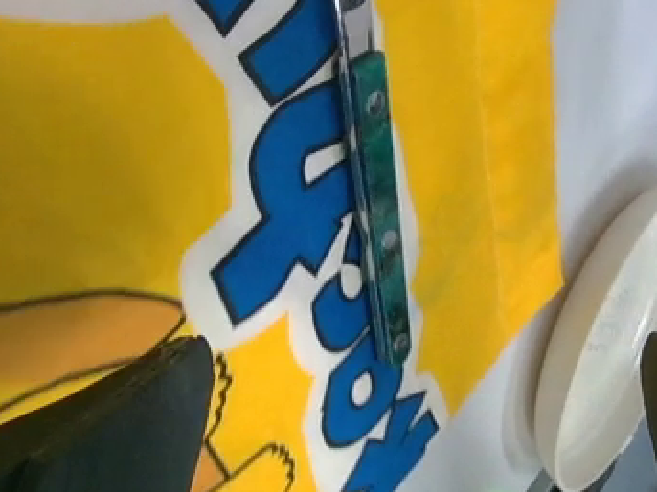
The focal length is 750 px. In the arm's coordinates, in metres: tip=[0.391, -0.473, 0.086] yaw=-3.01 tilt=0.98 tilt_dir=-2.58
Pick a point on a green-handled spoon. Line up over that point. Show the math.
Green-handled spoon: at (370, 161)
Spot straight below the gripper: (225, 266)
Error right in the picture ≈ 0.047 m
Error up in the picture ≈ 0.013 m
Picture right, in the arm's axes = (cos(yaw), sin(yaw)) = (cos(-3.01), sin(-3.01)) = (-0.991, -0.131)
Picture up, in the arm's axes = (-sin(yaw), cos(yaw)) = (0.131, -0.991)
Move = error right × picture right + error up × picture up = 0.047 × (-0.991, -0.131) + 0.013 × (0.131, -0.991) = (-0.045, -0.019) m
Goal = tip + move = (0.391, -0.473) + (-0.045, -0.019) = (0.346, -0.492) m
Length of the move = √((-0.045)² + (-0.019)²) = 0.049 m
Lined up before moving (within 0.02 m)? 0.049 ≥ 0.02, so no
